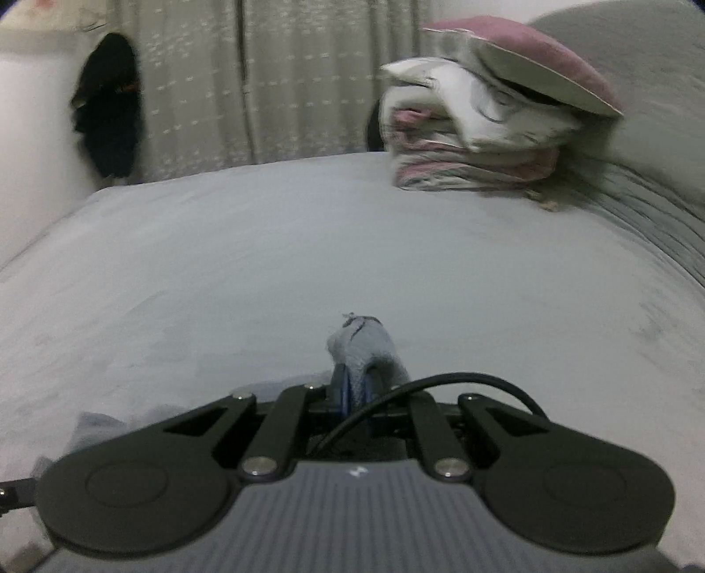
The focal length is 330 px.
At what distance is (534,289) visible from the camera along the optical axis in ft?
1.30

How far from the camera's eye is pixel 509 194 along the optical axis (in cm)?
76.1

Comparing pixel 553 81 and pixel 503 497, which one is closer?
pixel 503 497

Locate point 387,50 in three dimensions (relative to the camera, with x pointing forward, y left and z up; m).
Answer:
(1.911, -0.225, 1.770)

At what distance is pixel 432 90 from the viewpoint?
0.76 meters

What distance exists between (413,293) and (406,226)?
9.01 inches

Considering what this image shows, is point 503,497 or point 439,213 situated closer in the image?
point 503,497

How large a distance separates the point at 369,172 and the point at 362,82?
5.142ft

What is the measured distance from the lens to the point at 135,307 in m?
0.41

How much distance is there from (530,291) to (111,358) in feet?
1.79

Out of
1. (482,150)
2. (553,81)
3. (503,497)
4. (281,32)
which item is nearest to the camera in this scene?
(503,497)

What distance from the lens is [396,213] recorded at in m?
0.66

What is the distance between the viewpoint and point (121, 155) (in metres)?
1.77

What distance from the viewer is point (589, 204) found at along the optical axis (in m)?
0.66

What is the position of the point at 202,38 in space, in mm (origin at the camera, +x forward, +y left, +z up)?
(1643, 1128, 1860)

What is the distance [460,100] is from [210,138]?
207.3cm

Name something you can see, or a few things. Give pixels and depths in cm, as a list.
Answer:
- curtain (265, 88): 197.6 cm

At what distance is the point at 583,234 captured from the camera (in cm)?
52.9
